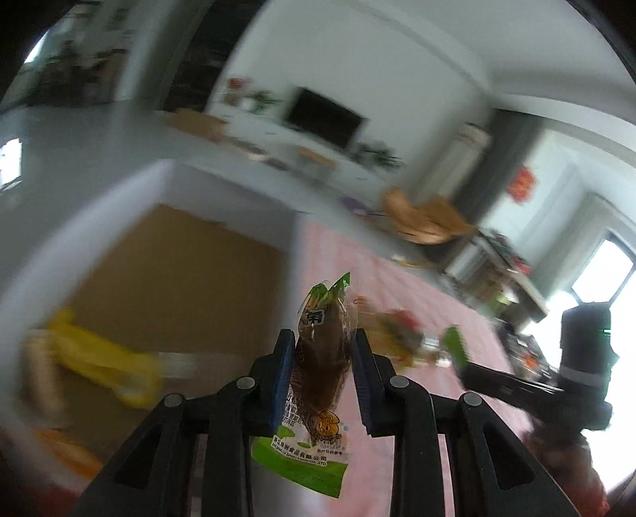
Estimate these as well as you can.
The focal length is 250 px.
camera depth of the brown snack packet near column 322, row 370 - 0.11 metres.
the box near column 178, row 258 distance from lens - 0.33 metres.
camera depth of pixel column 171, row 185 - 0.38 metres.
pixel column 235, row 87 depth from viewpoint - 2.12 metres.
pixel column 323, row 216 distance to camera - 2.13 metres.
